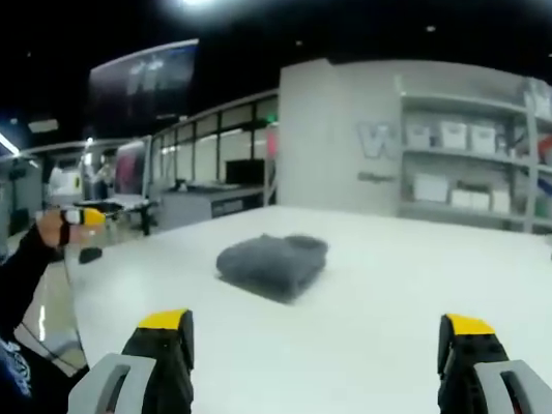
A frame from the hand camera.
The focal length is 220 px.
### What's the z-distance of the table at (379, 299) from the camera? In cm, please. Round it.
Roughly 33 cm.

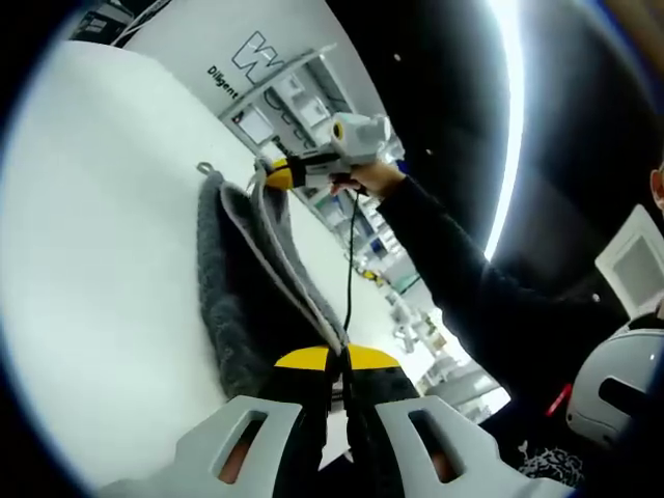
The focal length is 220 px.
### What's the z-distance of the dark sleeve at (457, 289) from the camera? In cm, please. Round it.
Roughly 30 cm.

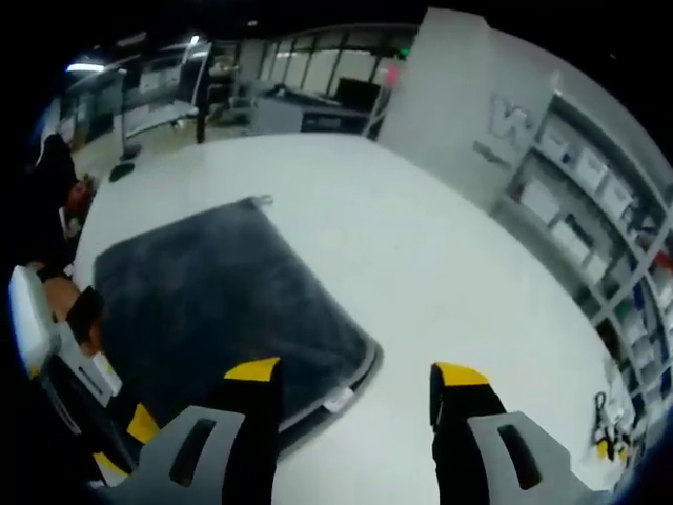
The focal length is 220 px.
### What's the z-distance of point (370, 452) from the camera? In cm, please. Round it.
Roughly 16 cm.

